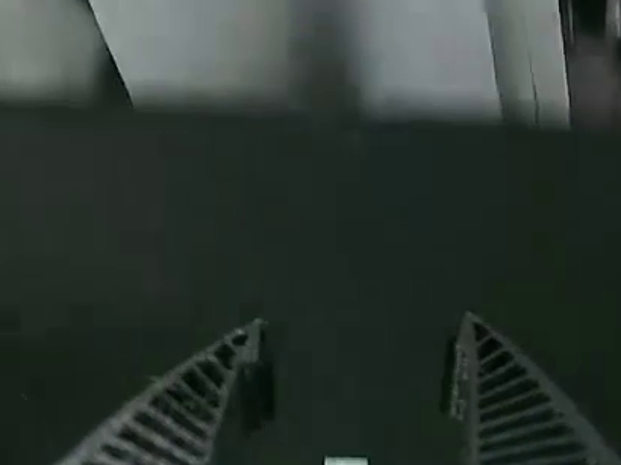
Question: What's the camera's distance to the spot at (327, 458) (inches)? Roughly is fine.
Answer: Maybe 10 inches.

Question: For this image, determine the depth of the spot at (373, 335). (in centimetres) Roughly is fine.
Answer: It's roughly 29 centimetres from the lens.

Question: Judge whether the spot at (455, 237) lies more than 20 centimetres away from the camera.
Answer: Yes

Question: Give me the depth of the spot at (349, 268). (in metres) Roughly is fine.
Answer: Roughly 0.31 metres.

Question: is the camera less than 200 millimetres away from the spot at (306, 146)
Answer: No

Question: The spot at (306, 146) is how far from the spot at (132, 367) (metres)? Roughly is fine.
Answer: roughly 0.14 metres

